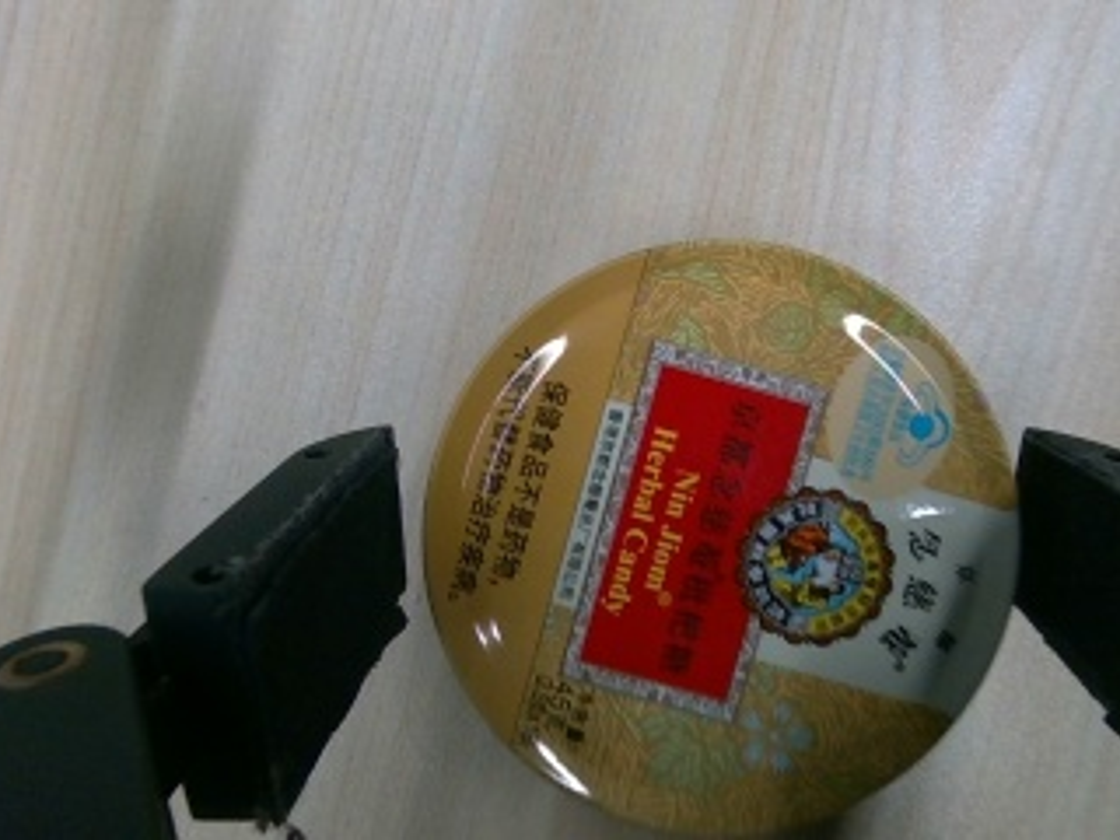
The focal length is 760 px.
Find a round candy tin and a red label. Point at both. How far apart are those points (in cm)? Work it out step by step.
Round candy tin: pixel (722, 519), depth: about 8.9 cm
Red label: pixel (722, 432), depth: about 8.9 cm
Offset in the image plane: about 1.0 cm
Depth offset = 8.9 - 8.9 = 0.0 cm
Straight-line distance = sqrt(offset in the image plane^2 + depth offset^2) = sqrt(1.0^2 + 0.0^2) = 1.0 cm
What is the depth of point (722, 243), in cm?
8.9
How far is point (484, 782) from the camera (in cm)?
11.4
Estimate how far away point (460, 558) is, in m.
0.089
